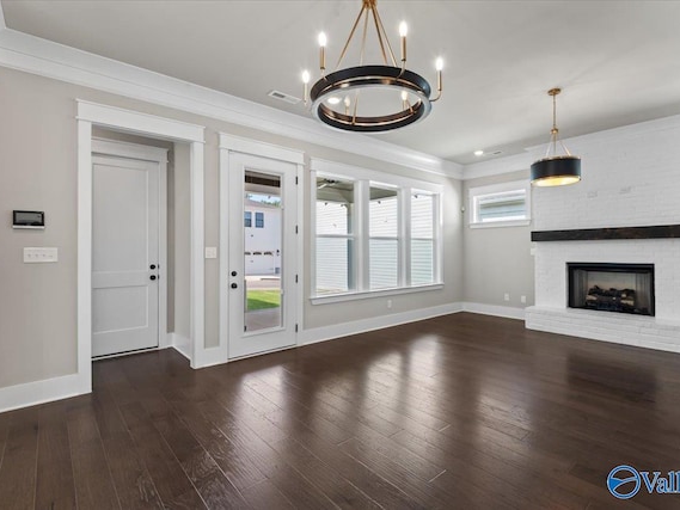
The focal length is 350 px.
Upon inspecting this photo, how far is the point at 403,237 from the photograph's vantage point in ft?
19.9

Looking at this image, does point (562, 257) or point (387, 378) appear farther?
point (562, 257)

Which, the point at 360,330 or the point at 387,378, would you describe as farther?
the point at 360,330

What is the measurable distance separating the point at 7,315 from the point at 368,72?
10.9 ft

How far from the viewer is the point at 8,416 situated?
2.75 metres

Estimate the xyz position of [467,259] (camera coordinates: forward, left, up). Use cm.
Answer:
(717, -267, -10)

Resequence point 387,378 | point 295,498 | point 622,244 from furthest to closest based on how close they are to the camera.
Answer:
1. point 622,244
2. point 387,378
3. point 295,498

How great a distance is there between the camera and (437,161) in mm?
6580

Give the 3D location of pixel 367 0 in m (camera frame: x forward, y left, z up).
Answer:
(2.10, -0.17, 1.54)

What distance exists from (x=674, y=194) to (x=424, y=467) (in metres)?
5.18

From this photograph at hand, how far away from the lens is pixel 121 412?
9.20 feet

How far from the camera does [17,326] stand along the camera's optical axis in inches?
114

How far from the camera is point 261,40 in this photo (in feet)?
9.62

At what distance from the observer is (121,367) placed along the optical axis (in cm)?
390

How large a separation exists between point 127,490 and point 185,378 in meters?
1.72

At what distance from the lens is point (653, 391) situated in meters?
3.07

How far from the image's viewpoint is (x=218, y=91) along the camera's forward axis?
3864 millimetres

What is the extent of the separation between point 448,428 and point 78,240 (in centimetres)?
346

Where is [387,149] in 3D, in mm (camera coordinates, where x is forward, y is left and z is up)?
(5718, -797, 1735)

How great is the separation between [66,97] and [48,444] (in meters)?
2.79

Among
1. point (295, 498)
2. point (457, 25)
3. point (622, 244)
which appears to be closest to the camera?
point (295, 498)

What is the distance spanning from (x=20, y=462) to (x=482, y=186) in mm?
7233
